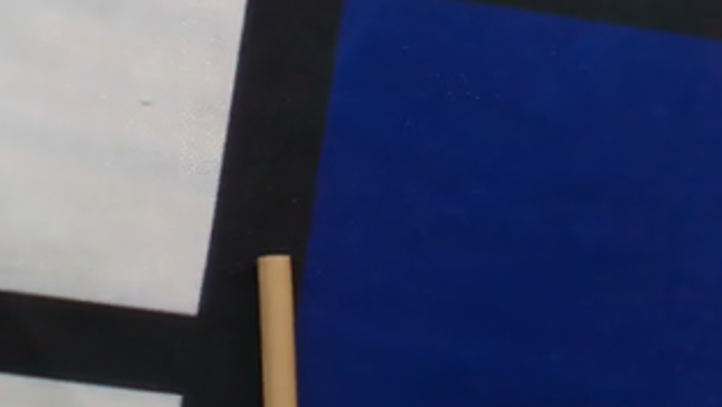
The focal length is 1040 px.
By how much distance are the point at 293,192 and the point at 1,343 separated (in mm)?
87

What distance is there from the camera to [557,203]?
294 mm

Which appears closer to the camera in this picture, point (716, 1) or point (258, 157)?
point (258, 157)

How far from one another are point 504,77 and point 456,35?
0.71 inches

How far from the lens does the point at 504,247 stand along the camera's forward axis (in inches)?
11.43

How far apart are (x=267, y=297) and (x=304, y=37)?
7.4 cm

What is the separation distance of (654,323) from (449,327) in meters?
0.06

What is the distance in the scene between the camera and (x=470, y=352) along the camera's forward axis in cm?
28.5

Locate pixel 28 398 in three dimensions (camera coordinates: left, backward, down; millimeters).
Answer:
(87, -270, 51)

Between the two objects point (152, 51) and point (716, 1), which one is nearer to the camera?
point (152, 51)

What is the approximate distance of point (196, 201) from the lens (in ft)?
0.93

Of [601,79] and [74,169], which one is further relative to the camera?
[601,79]

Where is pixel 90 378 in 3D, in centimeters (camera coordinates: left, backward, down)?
(7.1, -27.2, 4.6)

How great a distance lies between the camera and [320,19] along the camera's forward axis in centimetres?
29.3

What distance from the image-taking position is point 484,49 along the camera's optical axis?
0.30 meters

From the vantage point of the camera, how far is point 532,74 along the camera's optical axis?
0.30 metres

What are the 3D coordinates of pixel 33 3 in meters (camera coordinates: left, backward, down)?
(0.090, -0.284, -0.055)

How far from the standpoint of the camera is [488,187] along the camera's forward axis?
0.959ft

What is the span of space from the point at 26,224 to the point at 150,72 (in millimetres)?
53

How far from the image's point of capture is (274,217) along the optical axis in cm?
28.4

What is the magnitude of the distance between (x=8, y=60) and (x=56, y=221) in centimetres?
4.6
